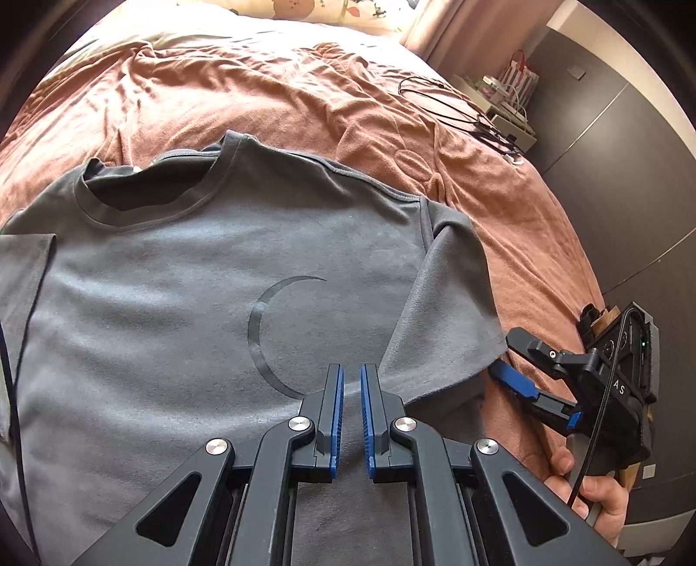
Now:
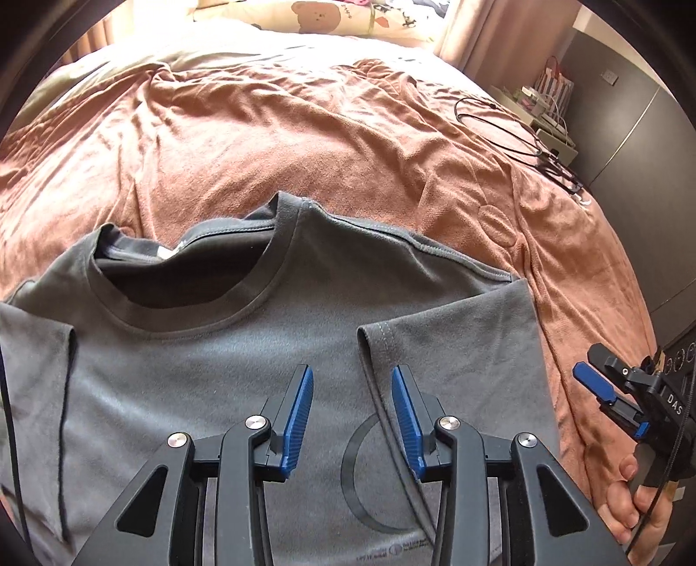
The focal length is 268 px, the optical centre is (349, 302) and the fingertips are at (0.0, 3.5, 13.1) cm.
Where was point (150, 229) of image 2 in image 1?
[129, 159]
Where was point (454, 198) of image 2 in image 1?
[371, 140]
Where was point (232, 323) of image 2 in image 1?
[180, 217]
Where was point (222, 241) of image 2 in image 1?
[179, 161]
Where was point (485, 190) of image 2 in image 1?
[406, 139]
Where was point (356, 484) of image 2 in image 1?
[261, 340]
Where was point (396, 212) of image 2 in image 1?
[319, 149]
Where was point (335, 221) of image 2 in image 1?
[265, 147]
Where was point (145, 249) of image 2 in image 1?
[123, 172]
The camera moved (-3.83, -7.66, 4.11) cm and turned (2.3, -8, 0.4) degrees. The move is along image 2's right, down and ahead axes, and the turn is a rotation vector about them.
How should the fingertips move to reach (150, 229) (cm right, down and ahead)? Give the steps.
In image 1: (129, 159)
Lens distortion: too large to triangulate
Estimated depth ≈ 16.3 cm
Right of the camera ≈ -15.7 cm
Down from the camera ≈ -5.8 cm
From the fingertips = (right, down, depth) - fingertips = (-15.7, -5.8, 16.3) - (0.0, 3.5, 13.1) = (-15.7, -9.3, 3.2) cm
Between the fingers? no
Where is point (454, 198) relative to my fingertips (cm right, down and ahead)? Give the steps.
In image 1: (371, 140)
Lens distortion: too large to triangulate
Estimated depth ≈ 22.7 cm
Right of the camera ≈ 10.0 cm
Down from the camera ≈ -9.9 cm
From the fingertips = (right, down, depth) - fingertips = (10.0, -9.9, 22.7) - (0.0, 3.5, 13.1) = (10.0, -13.4, 9.6) cm
Between the fingers? no
